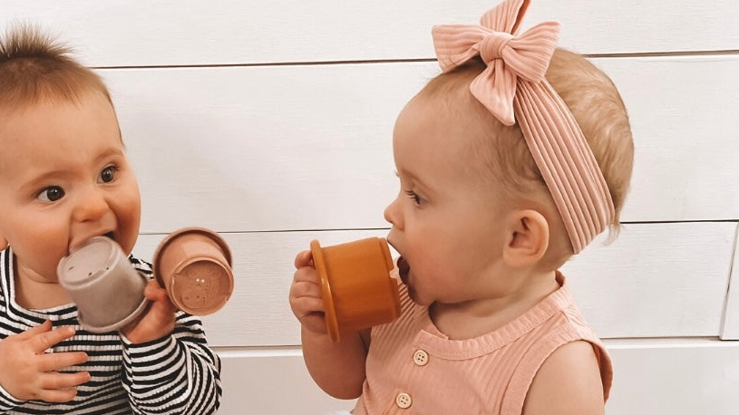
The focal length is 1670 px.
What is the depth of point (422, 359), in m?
1.087
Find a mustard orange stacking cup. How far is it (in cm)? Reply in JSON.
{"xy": [356, 284], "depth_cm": 105.5}
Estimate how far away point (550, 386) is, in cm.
103.1
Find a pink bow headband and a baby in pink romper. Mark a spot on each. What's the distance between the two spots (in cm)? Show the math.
Pink bow headband: pixel (532, 110), depth ≈ 98.1 cm
Baby in pink romper: pixel (439, 375), depth ≈ 107.6 cm
Offset in the image plane ≈ 15.9 cm
Depth offset = 107.6 − 98.1 = 9.5 cm
Distance = √(offset in the image plane² + depth offset²) = √(15.9² + 9.5²) = 18.5 cm
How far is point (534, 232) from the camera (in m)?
1.005
